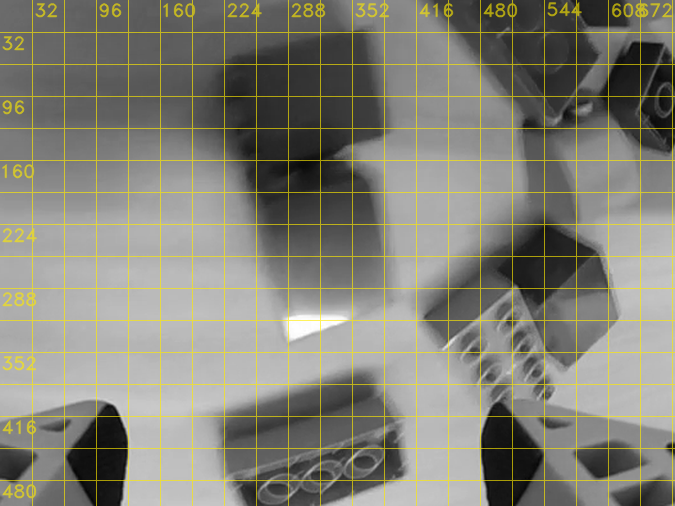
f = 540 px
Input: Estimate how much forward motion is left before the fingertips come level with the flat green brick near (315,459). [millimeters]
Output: 47
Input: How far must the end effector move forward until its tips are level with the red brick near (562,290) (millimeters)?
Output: 68
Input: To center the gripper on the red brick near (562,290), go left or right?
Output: right
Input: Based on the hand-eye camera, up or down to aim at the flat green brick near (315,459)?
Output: down
